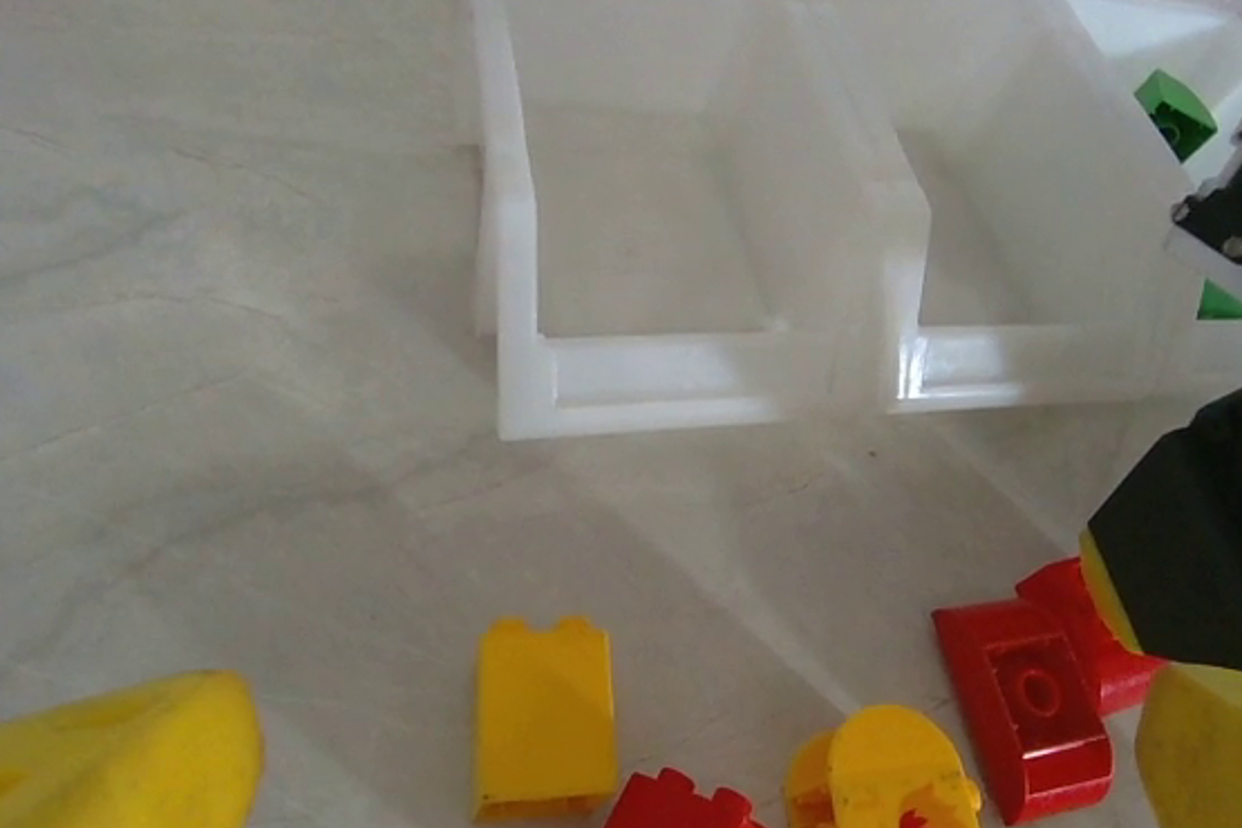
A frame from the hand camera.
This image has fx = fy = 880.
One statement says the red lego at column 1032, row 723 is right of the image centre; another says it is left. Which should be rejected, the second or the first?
the second
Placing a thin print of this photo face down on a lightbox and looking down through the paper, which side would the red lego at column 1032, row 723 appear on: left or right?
left
